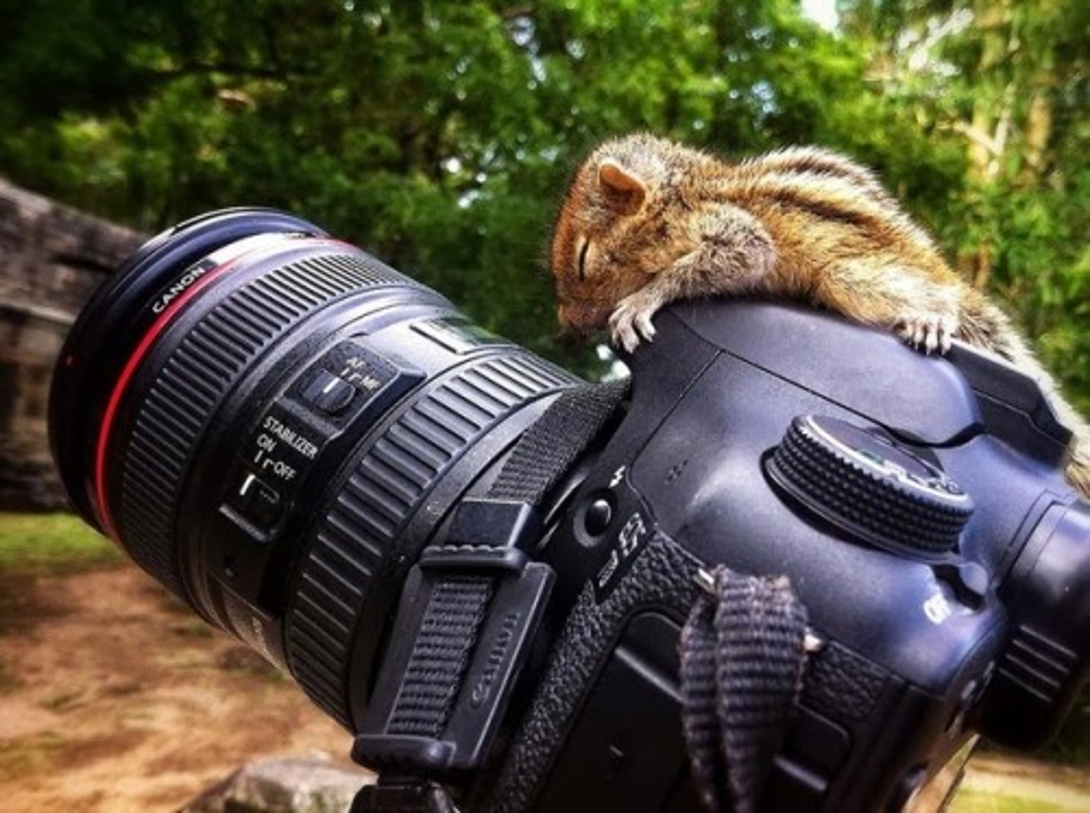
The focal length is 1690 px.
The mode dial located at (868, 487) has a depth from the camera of 25.1 centimeters.
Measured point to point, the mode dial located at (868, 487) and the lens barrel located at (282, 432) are 12.8 centimeters apart.
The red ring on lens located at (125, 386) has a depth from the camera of 35.8 centimeters.
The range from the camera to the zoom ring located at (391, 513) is 31.3 centimeters.
